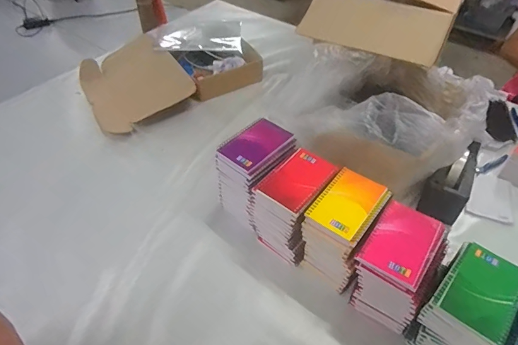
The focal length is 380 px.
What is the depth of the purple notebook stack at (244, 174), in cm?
76.3
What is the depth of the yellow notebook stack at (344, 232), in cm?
67.2
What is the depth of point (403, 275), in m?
0.566
